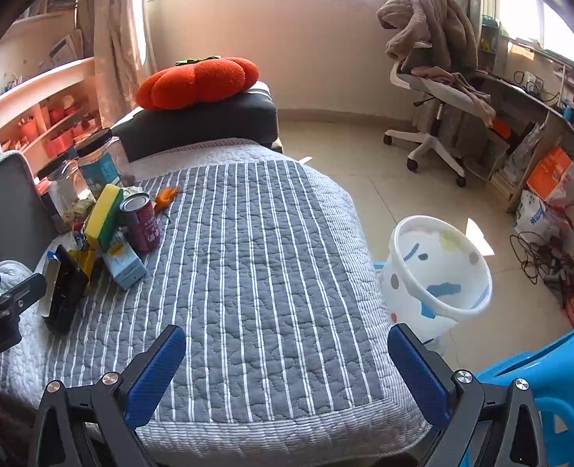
camera range to the spotted wastebasket near (439, 272) (cm): 39.5
the spot at pixel (320, 163) vs the spot at pixel (271, 140) depth delta (cm): 45.3
farther item, the spot at pixel (345, 55) vs the spot at pixel (393, 288): spot at pixel (345, 55)
